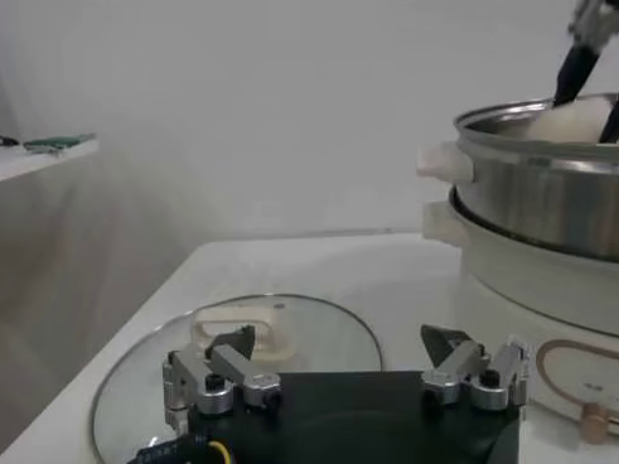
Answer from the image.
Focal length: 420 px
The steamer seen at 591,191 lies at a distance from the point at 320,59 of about 48 centimetres.
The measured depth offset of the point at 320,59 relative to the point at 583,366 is 35 centimetres.
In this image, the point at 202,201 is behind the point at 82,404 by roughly 35 centimetres.
